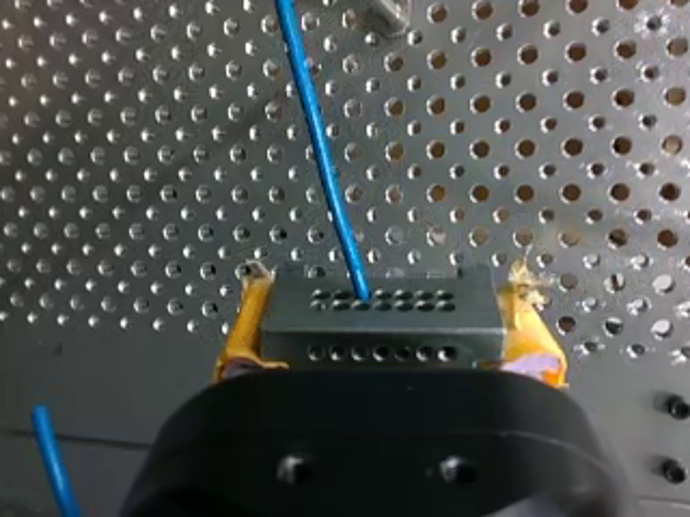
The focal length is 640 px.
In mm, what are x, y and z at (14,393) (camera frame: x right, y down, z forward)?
(-192, 78, 387)

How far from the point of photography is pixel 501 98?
0.936ft

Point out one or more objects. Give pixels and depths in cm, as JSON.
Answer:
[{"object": "connector", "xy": [378, 328], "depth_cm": 10.7}]

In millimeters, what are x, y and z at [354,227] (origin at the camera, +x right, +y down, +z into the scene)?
(5, -15, 313)

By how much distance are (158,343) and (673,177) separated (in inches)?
10.50

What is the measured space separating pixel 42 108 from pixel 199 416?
32.7 centimetres

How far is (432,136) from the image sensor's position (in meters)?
0.297

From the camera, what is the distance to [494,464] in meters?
0.071

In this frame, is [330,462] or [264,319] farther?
[264,319]

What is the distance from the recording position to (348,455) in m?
0.073

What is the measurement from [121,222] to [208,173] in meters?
0.058

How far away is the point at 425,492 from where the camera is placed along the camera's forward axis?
0.068 metres

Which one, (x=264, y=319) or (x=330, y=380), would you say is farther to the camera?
(x=264, y=319)

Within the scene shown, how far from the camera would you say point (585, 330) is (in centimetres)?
28.6

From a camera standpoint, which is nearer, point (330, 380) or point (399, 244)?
point (330, 380)

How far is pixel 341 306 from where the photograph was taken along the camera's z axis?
0.373ft

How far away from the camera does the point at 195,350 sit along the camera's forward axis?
0.348 metres

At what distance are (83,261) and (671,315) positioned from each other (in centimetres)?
29.8
